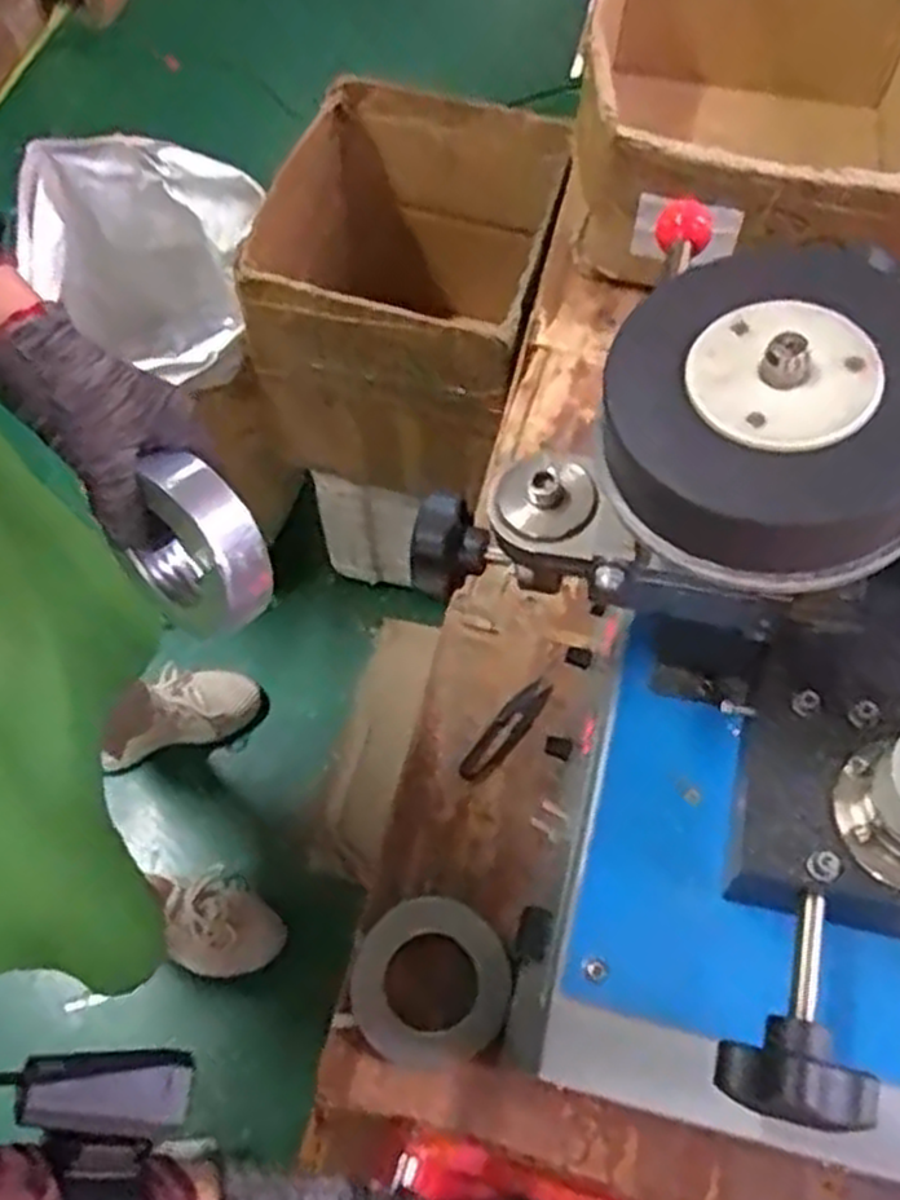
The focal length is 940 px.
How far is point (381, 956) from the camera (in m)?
0.621
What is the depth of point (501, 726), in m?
0.722
